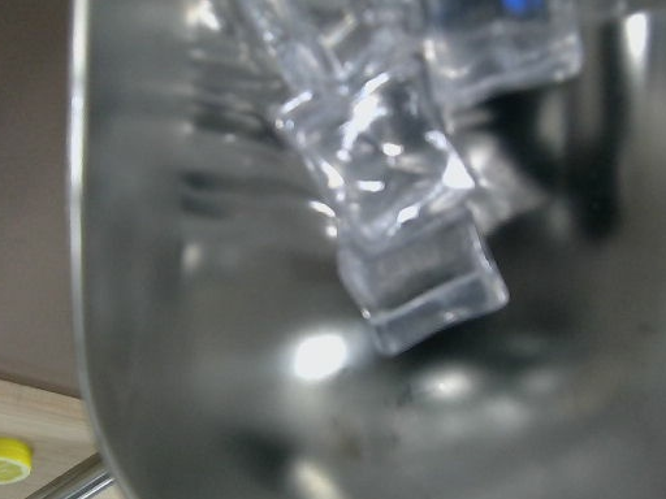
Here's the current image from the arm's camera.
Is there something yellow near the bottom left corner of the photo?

Yes, there is a yellow item that looks like a cut lemon.

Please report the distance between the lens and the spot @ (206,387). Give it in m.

0.200 metres

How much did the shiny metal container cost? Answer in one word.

Unknown

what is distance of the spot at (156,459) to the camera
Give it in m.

0.177 metres

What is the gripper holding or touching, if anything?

Can't tell, no gripper clearly visible

